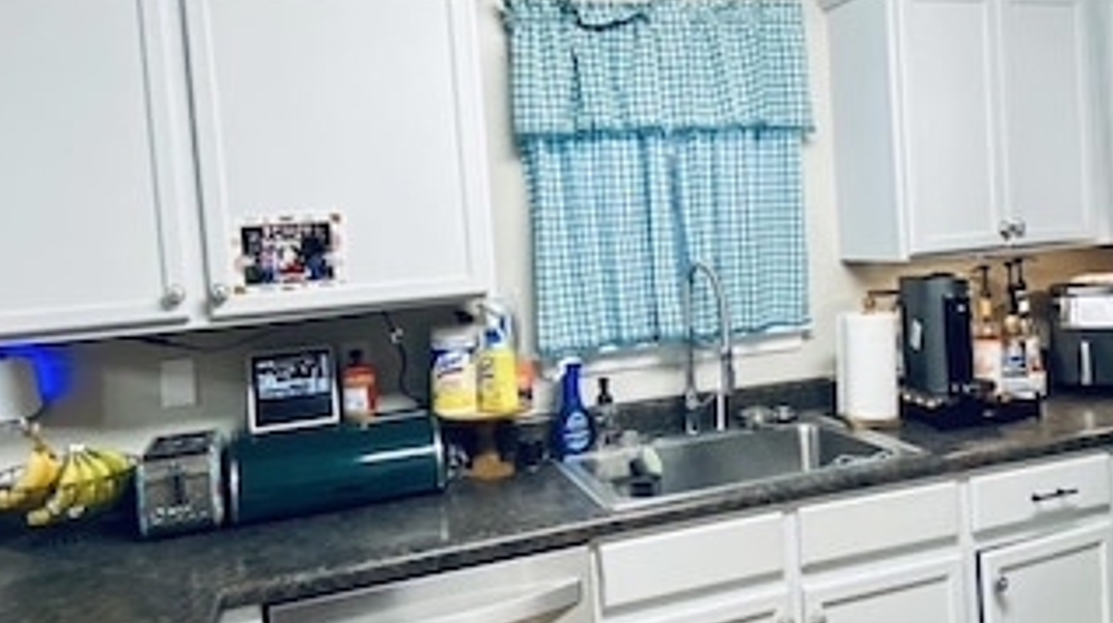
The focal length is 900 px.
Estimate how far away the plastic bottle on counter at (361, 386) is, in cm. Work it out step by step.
Endpoints: (357, 348), (359, 423)
Real span: about 17.5 cm
Span in the image = sqrt((359 - 357)^2 + (423 - 348)^2) = 75 px
Distance = focal length * real span / span in the image = 900 * 17.5 / 75 = 210.0 cm
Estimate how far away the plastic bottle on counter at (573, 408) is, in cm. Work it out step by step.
Endpoints: (573, 357), (573, 457)
Real span: about 25.2 cm
Span in the image = 457 - 357 = 100 px
Distance = focal length * real span / span in the image = 900 * 25.2 / 100 = 226.8 cm
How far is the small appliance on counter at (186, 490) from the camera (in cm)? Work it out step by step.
Endpoints: (181, 431), (181, 534)
Real span: about 20.8 cm
Span in the image = 534 - 431 = 103 px
Distance = focal length * real span / span in the image = 900 * 20.8 / 103 = 181.7 cm
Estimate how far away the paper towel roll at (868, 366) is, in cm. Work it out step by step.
Endpoints: (868, 308), (868, 424)
Real span: about 31.0 cm
Span in the image = 424 - 308 = 116 px
Distance = focal length * real span / span in the image = 900 * 31.0 / 116 = 240.5 cm
